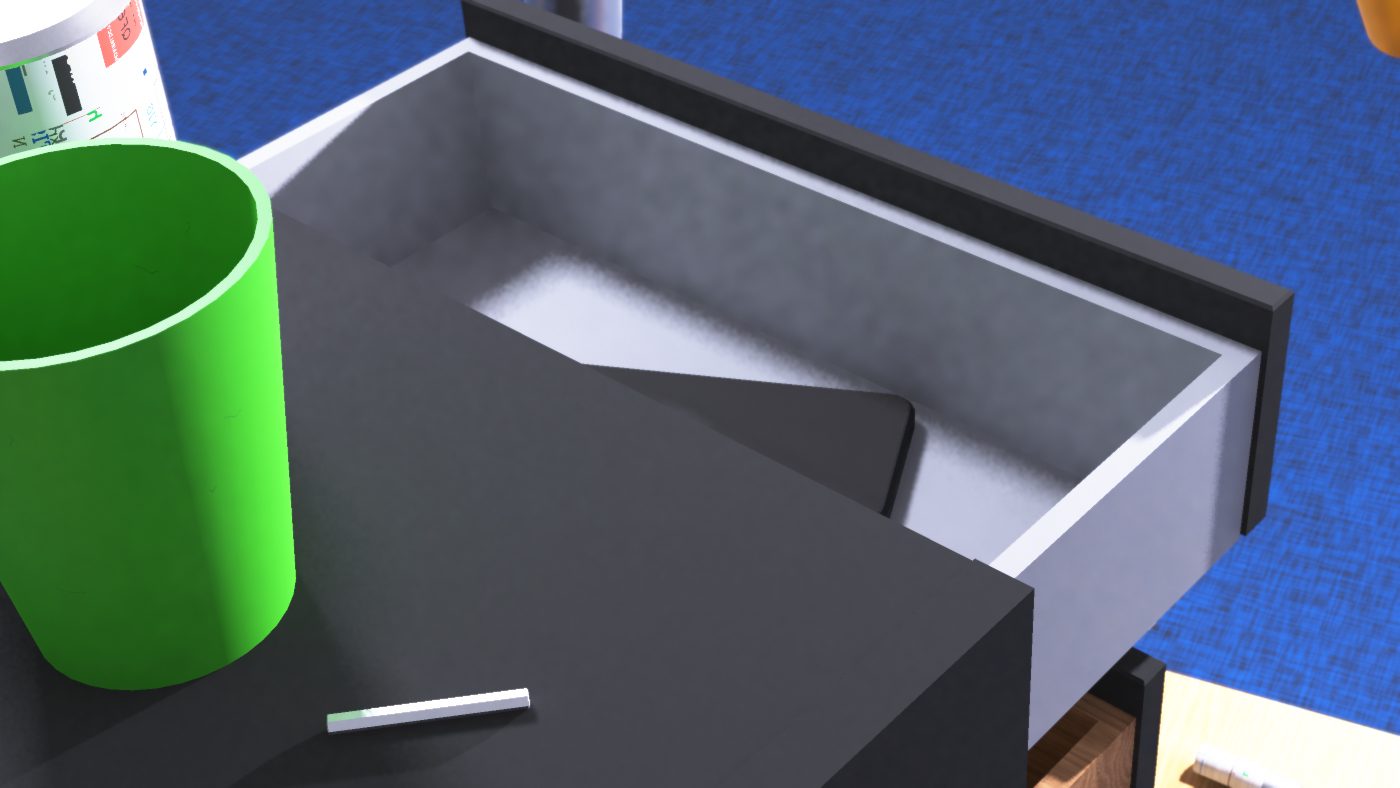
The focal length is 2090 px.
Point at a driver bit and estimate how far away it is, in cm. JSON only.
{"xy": [427, 711], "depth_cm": 45.4}
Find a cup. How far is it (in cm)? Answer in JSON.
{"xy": [145, 418], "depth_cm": 41.7}
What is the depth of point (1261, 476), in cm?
63.1
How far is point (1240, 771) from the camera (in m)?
0.987
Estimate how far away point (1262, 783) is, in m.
0.981
